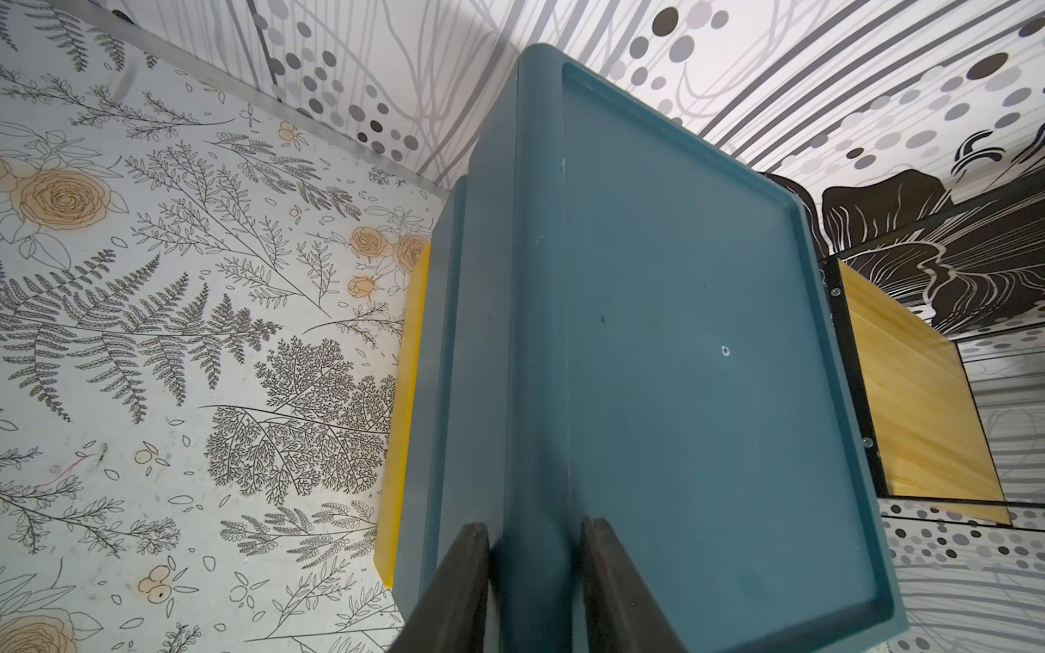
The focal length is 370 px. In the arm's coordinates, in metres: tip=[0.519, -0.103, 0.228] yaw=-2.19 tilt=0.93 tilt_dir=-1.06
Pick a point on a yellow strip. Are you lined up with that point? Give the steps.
Yellow strip: at (389, 511)
Spot straight below the gripper: (529, 535)
Error right in the image ≈ -0.005 m
Error up in the image ≈ -0.007 m, ignoring height (the point only appears above the landing spot because of the viewpoint)
Image right, in the arm's axes = (cos(yaw), sin(yaw)) = (cos(-2.19), sin(-2.19)) = (-0.580, -0.814)
Image up, in the arm's axes = (-sin(yaw), cos(yaw)) = (0.814, -0.580)
Move = error right * image right + error up * image up = -0.005 * (-0.580, -0.814) + (-0.007) * (0.814, -0.580) = (-0.003, 0.008) m
New position = tip + move = (0.519, -0.103) + (-0.003, 0.008) = (0.516, -0.095) m
Length of the move = sqrt((-0.003)^2 + 0.008^2) = 0.009 m
Lined up (within 0.02 m)? 0.009 < 0.02, so yes
